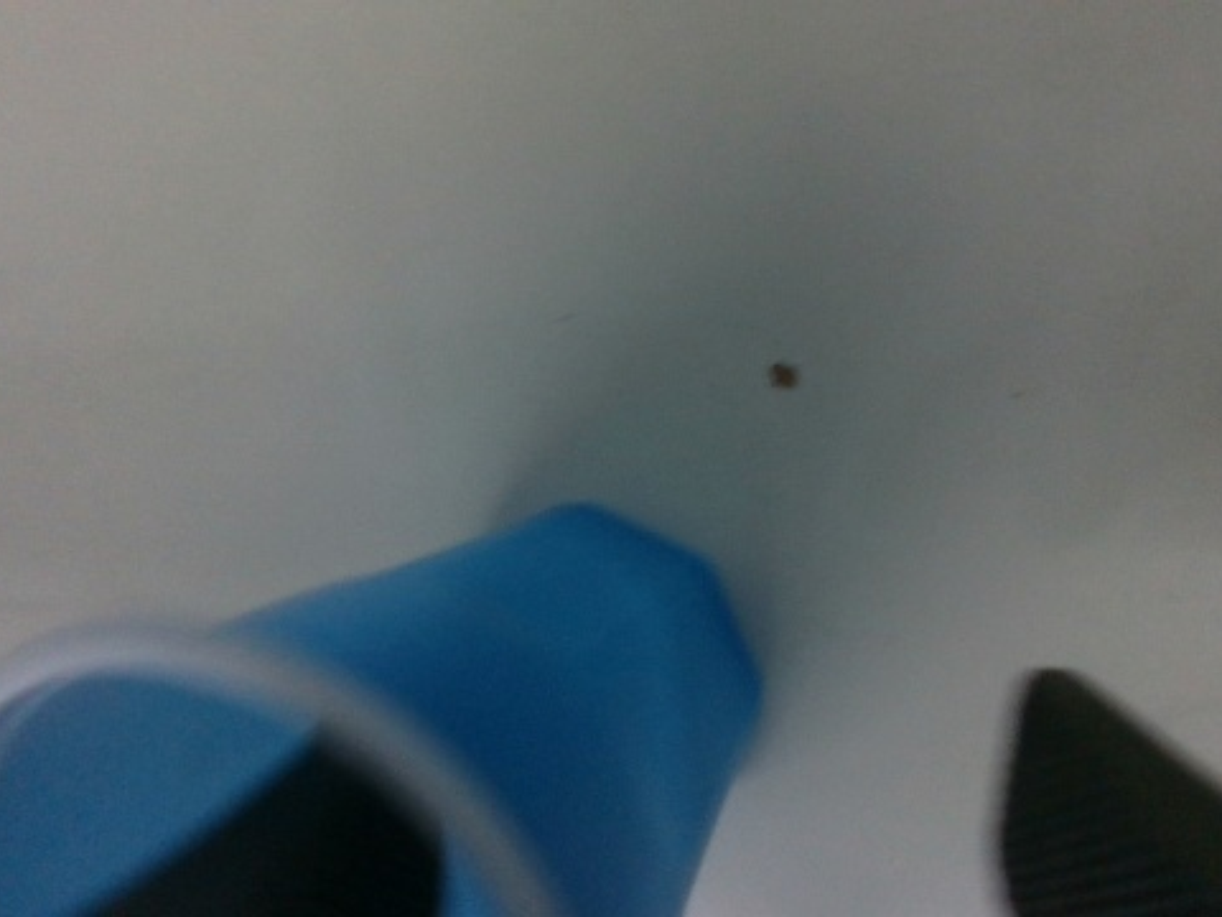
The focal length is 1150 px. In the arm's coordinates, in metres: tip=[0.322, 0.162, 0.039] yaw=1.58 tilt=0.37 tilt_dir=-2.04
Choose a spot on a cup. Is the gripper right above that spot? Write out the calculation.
Cup: at (431, 714)
Where the gripper would land: (796, 651)
Offset right in the image ~ -0.025 m
Offset up in the image ~ 0.009 m (measured parallel to the ground, though from here the point appears below the landing spot)
Image right, in the arm's axes = (cos(yaw), sin(yaw)) = (cos(1.58), sin(1.58)) = (-0.009, 1.000)
Image up, in the arm's axes = (-sin(yaw), cos(yaw)) = (-1.000, -0.009)
Move = offset right * image right + offset up * image up = -0.025 * (-0.009, 1.000) + 0.009 * (-1.000, -0.009) = (-0.009, -0.025) m
Target = tip + move = (0.322, 0.162) + (-0.009, -0.025) = (0.313, 0.137) m
Distance to move = sqrt((-0.009)**2 + (-0.025)**2) = 0.027 m
Lined up (within 0.02 m)? 0.027 >= 0.02, so no
